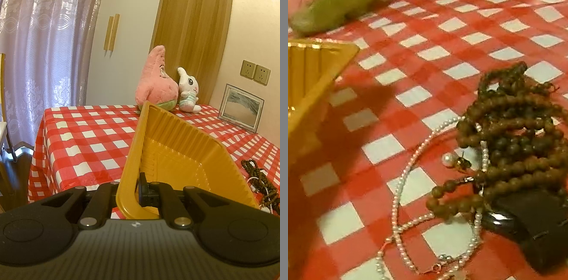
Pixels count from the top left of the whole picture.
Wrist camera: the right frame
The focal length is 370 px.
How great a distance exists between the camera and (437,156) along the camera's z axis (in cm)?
27.5

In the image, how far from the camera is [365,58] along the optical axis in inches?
17.33

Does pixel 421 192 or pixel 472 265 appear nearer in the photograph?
pixel 472 265

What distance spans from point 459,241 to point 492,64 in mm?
211

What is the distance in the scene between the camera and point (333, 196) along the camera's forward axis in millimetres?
261

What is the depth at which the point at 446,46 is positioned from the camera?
416 millimetres

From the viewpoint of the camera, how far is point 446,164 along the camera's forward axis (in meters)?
0.263

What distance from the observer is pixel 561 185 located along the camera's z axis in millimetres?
219

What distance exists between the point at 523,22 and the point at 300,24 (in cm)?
32.3

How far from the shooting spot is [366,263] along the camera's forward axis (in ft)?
0.683

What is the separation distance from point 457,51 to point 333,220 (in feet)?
0.778

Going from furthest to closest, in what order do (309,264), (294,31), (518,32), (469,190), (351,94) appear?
(294,31)
(518,32)
(351,94)
(469,190)
(309,264)

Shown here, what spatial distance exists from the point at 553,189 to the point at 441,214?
0.228ft

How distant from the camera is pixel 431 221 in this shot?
0.742 ft

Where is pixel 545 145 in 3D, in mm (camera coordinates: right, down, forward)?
(77, 2, 243)

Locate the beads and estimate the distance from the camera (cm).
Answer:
(519, 143), 24.5 cm

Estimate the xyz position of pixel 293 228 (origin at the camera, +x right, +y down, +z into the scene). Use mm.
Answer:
(-93, 57, 243)

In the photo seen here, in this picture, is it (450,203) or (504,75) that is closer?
(450,203)
